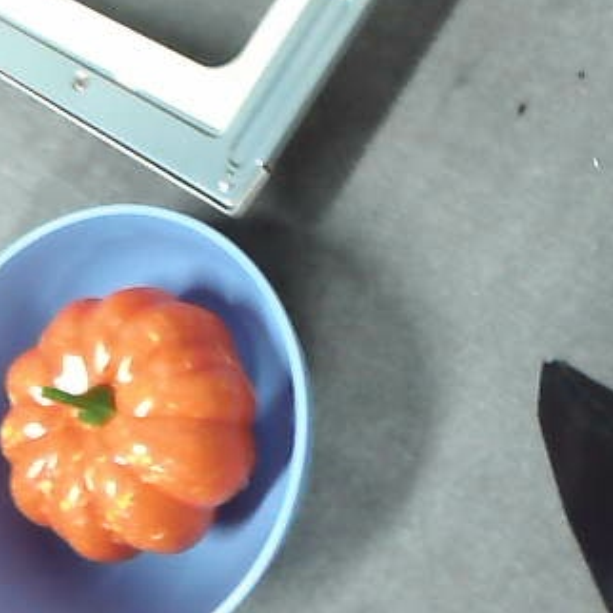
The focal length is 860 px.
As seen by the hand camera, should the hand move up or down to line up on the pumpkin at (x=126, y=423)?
Should be down.
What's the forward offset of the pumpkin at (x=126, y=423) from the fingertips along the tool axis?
Estimated 0.104 m.
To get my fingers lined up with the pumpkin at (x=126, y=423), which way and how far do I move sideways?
Estimate: 0.034 m to the left.
